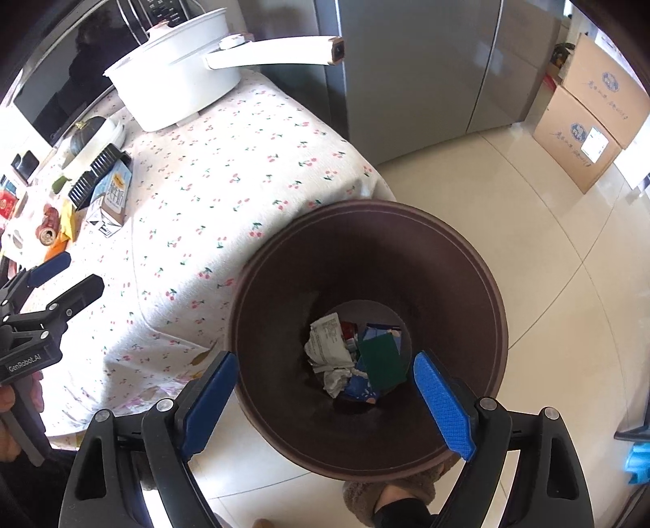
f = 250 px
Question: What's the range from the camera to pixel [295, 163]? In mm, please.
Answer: 227 millimeters.

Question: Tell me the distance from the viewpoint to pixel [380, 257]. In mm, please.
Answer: 306 millimeters or so.

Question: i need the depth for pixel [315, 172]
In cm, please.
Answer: The depth is 21.9 centimeters.

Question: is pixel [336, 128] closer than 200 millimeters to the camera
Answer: No.

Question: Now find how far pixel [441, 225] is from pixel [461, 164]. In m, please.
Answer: Approximately 0.530 meters.

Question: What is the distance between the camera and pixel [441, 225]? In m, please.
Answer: I'd say 0.216 meters.

